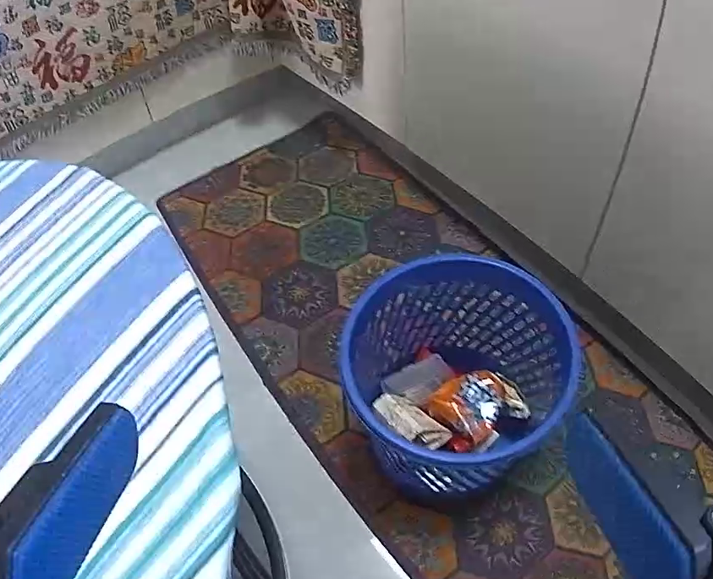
The camera sees point <132, 182> at a depth of one hundred eight centimetres.
The Euclidean distance from point <587, 73> to point <313, 346> measures fifty-six centimetres.
The distance from the camera to point <442, 10> is sixty-four centimetres.
The camera is separated from point <336, 323> by eighty-three centimetres.
Measured from the camera, the closer of point <313, 346> and point <587, 73> is point <587, 73>.
